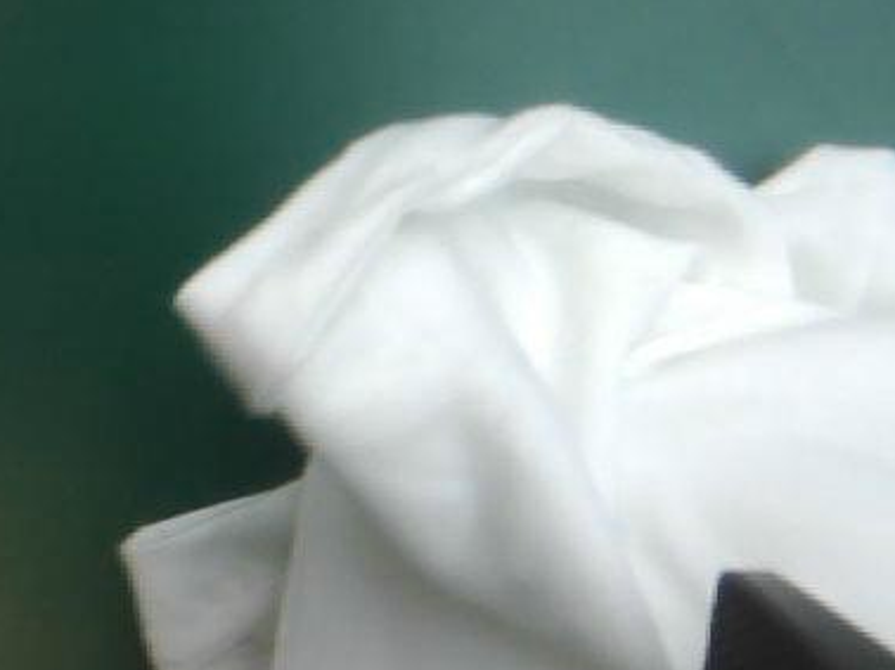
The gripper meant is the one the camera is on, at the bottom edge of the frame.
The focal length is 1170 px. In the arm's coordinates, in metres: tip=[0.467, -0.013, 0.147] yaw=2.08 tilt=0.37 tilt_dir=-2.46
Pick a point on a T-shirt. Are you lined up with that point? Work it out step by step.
T-shirt: pixel (564, 545)
Where the gripper would land: (350, 564)
Gap right in the picture: about 0.028 m
Gap up in the picture: about 0.005 m
Picture right, in the arm's axes = (cos(yaw), sin(yaw)) = (cos(2.08), sin(2.08)) = (-0.487, 0.873)
Picture up, in the arm's axes = (-sin(yaw), cos(yaw)) = (-0.873, -0.487)
Move = gap right * picture right + gap up * picture up = 0.028 * (-0.487, 0.873) + 0.005 * (-0.873, -0.487) = (-0.018, 0.022) m
Target = tip + move = (0.467, -0.013) + (-0.018, 0.022) = (0.449, 0.009) m
Length of the move = sqrt((-0.018)^2 + 0.022^2) = 0.028 m
Lined up (within 0.02 m)? 0.028 >= 0.02, so no
